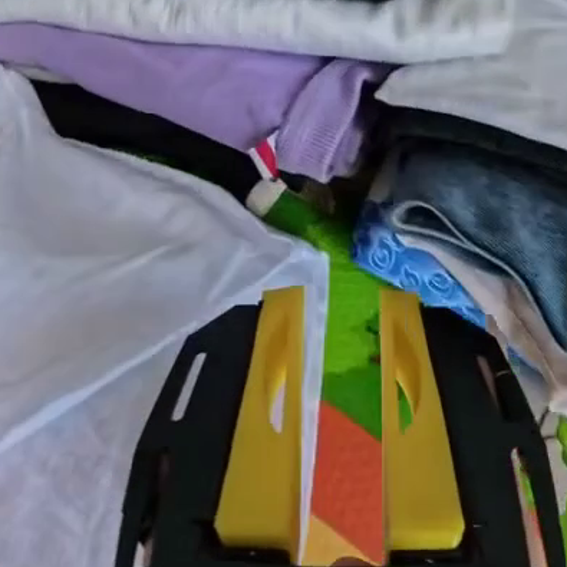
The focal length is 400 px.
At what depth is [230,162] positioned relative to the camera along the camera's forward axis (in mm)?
245

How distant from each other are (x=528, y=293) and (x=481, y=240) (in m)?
0.032

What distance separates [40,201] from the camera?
0.723 feet

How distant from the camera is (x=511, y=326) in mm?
212

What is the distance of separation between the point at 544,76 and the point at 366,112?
0.094 meters

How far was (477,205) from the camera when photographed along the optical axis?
158 mm

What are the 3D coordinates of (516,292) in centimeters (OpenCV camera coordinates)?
(12.8, 0.4, 19.8)

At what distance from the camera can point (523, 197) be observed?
15.7 cm

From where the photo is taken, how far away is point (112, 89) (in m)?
0.229

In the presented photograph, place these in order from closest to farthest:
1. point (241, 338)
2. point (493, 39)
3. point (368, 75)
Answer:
point (241, 338), point (493, 39), point (368, 75)

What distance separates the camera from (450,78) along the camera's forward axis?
16.8 centimetres

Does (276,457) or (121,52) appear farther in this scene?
(121,52)

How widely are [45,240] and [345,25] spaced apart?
19.6cm

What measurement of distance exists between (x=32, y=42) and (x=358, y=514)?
377 millimetres

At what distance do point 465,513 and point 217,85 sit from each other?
224 mm

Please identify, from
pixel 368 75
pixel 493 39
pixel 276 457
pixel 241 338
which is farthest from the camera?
pixel 368 75

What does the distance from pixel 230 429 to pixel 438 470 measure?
40 mm

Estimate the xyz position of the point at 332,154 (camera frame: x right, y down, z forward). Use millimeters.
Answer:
(25, -68, 205)

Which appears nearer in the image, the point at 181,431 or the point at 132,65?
the point at 181,431

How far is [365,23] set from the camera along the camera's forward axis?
0.555ft

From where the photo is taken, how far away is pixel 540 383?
0.807ft

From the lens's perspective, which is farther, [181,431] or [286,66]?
[286,66]

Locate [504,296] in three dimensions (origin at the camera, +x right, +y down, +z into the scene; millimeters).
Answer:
(125, 7, 206)
